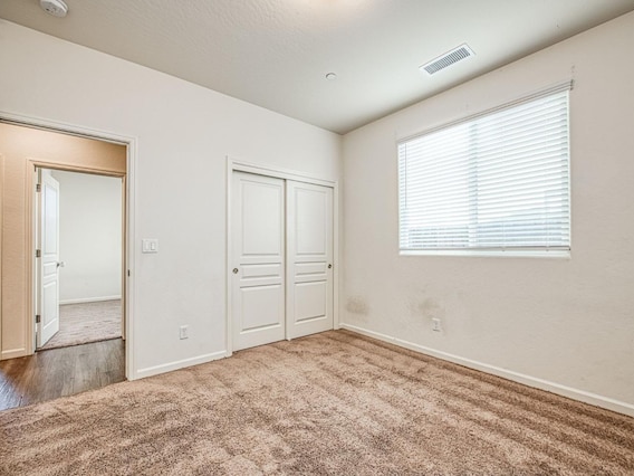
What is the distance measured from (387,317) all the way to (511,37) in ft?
9.65

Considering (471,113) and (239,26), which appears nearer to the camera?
(239,26)

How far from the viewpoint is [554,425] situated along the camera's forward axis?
6.60ft

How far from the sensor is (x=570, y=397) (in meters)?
2.35

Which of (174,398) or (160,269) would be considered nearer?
(174,398)

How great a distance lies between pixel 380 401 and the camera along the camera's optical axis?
233 cm

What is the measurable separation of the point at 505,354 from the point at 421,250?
126cm

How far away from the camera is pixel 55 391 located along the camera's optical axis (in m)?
2.56

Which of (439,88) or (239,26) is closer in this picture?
(239,26)

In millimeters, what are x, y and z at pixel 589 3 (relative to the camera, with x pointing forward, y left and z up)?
(2059, -1811, 1552)

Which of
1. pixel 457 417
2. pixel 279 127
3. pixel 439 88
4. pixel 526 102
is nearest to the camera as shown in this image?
pixel 457 417

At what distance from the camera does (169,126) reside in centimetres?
299

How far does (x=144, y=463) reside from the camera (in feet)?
5.52

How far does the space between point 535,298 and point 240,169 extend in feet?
10.1

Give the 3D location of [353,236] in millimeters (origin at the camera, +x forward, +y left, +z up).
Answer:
(4303, -499, 23)

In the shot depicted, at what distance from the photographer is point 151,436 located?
75.9 inches

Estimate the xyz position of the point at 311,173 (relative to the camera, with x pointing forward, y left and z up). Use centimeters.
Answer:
(415, 7, 85)

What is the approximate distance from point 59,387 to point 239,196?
233cm

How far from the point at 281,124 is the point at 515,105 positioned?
2445 mm

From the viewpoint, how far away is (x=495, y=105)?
283 centimetres

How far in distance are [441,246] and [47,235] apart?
4683mm

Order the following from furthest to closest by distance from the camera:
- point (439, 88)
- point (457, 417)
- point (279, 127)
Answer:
point (279, 127) → point (439, 88) → point (457, 417)

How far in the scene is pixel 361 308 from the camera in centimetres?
417
